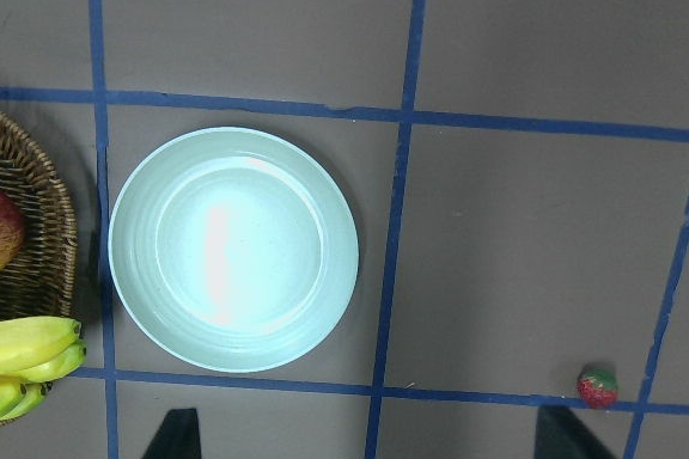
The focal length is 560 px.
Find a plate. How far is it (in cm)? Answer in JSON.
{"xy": [233, 254], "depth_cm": 45.9}
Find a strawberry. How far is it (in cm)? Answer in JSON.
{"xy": [597, 385], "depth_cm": 47.0}
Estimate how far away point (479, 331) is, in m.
0.483
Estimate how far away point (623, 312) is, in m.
0.477
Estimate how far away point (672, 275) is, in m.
0.468
